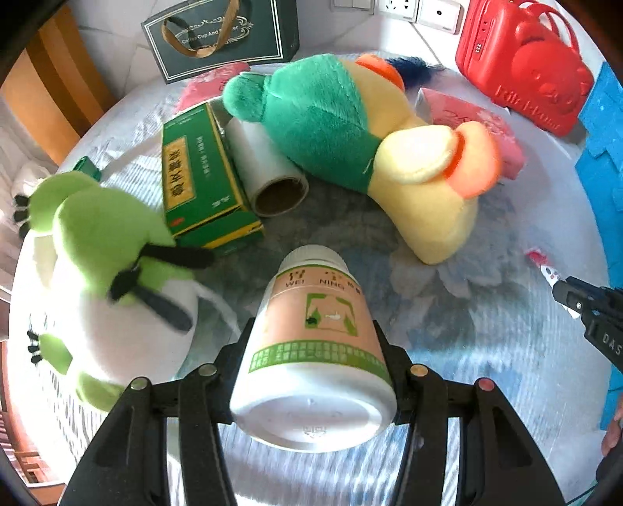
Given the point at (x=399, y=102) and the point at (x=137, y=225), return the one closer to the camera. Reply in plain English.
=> Of the point at (x=399, y=102) and the point at (x=137, y=225), the lower depth value goes to the point at (x=137, y=225).
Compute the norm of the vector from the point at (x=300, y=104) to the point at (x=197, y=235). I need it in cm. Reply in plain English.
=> The 3D distance between the point at (x=300, y=104) and the point at (x=197, y=235) comes to 9 centimeters.
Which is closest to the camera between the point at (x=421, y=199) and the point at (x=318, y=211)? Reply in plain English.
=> Looking at the point at (x=421, y=199) and the point at (x=318, y=211), the camera sits closer to the point at (x=421, y=199).
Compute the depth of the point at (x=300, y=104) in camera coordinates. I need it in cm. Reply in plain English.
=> The point at (x=300, y=104) lies at roughly 11 centimeters from the camera.
